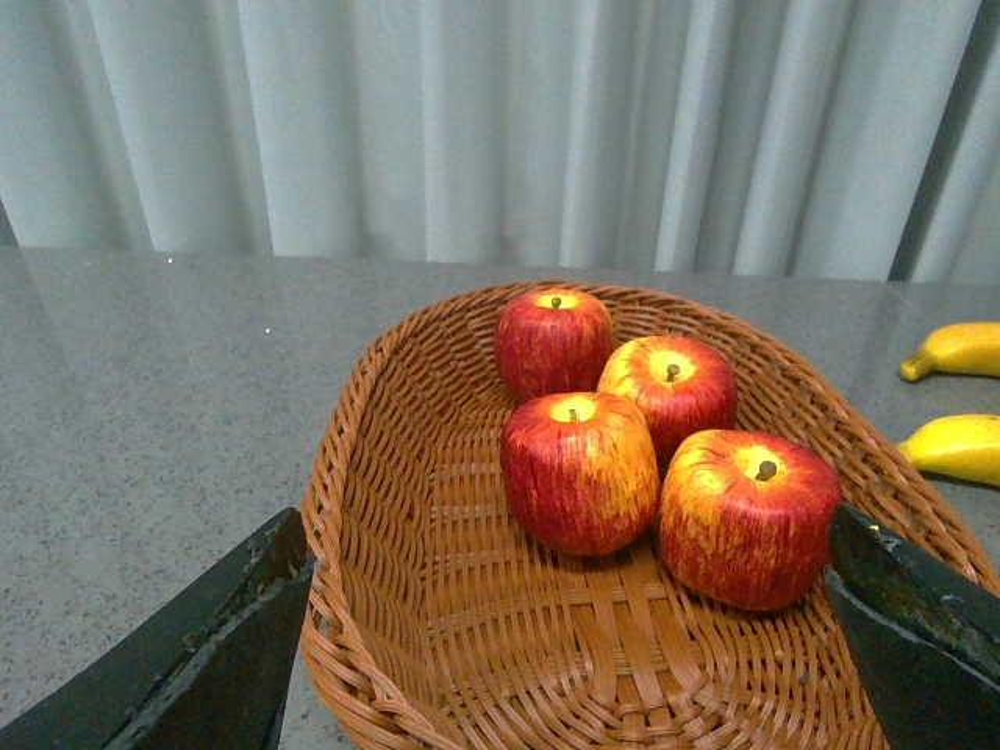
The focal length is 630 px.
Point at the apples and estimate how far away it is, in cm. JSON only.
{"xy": [577, 469], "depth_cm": 24.8}
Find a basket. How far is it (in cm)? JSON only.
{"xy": [336, 469], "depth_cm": 24.3}
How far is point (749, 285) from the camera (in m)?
0.624
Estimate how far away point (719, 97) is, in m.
0.573
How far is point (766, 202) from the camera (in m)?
0.610
